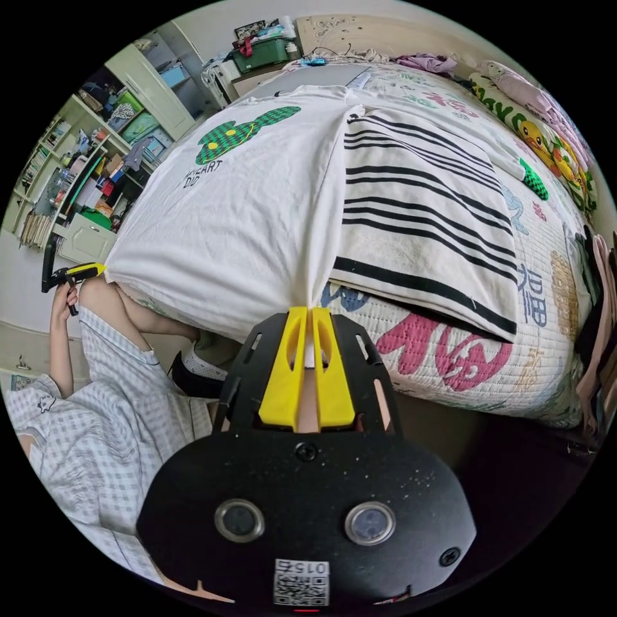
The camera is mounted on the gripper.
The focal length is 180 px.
The camera is separated from the point at [176, 176] by 339 mm.
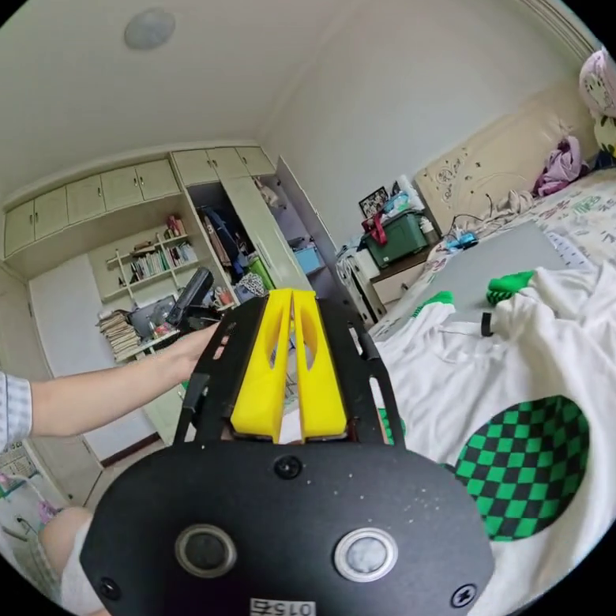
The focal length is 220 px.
The camera is separated from the point at [293, 226] by 3363 mm.
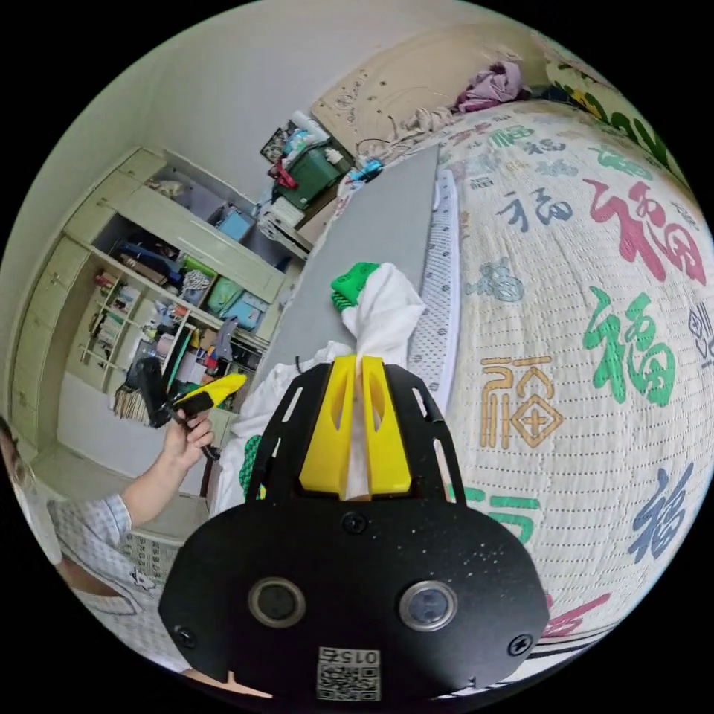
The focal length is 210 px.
The camera is separated from the point at [392, 251] by 447 mm.
